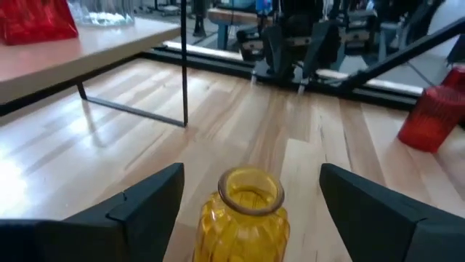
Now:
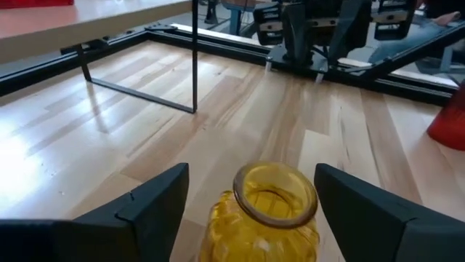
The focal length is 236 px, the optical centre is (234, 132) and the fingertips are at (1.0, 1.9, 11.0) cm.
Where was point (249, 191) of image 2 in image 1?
[231, 191]
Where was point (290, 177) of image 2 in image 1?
[263, 178]
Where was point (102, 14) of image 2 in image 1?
[104, 45]
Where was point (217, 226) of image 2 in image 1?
[207, 220]
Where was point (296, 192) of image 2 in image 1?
[268, 190]
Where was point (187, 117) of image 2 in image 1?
[179, 130]
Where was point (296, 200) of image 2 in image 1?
[269, 196]
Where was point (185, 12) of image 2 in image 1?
[175, 36]
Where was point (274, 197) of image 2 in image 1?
[252, 195]
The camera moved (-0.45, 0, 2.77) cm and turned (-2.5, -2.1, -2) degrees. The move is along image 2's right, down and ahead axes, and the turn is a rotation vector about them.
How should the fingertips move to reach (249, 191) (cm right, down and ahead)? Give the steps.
Match in image 1: (231, 191)
Lens distortion: small
With the camera's turn undone = (231, 191) rotated by (2.5, 2.1, 2) degrees = (238, 180)
Shift in x = 238 - 249 = -11 px
Pixels from centre = 238 - 234 = 4 px
Depth = (focal length · move right - pixels from centre · move ahead) / shift = (236 · (-0.45) - 4 · 2.77) / (-11) = (-106.2 - 11.08) / (-11) = -117.28 / (-11) = 10.7 cm
Right of the camera = (x - centre x) · depth / focal length = (249 - 234) · 10.7 / 236 = 0.7 cm
Down from the camera = (y - centre y) · depth / focal length = (191 - 132) · 10.7 / 236 = 2.7 cm
From the fingertips = (right, down, depth) - fingertips = (0.7, 2.7, 10.7) - (1.0, 1.9, 11.0) = (-0.3, 0.8, -0.3) cm
Between the fingers? yes
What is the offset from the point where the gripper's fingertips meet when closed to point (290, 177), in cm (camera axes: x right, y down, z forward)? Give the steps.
Match in image 1: (263, 178)
Lens distortion: small
With the camera's turn undone = (263, 178) rotated by (2.5, 2.1, 2) degrees = (270, 169)
Shift in x = 270 - 290 = -20 px
Pixels from centre = 270 - 234 = 36 px
Depth = (focal length · move right - pixels from centre · move ahead) / shift = (236 · (-0.45) - 36 · 2.77) / (-20) = (-106.2 - 99.72) / (-20) = -205.92 / (-20) = 10.3 cm
Right of the camera = (x - centre x) · depth / focal length = (290 - 234) · 10.3 / 236 = 2.4 cm
Down from the camera = (y - centre y) · depth / focal length = (177 - 132) · 10.3 / 236 = 2.0 cm
From the fingertips = (right, down, depth) - fingertips = (2.4, 2.0, 10.3) - (1.0, 1.9, 11.0) = (1.4, 0.1, -0.7) cm
Between the fingers? yes
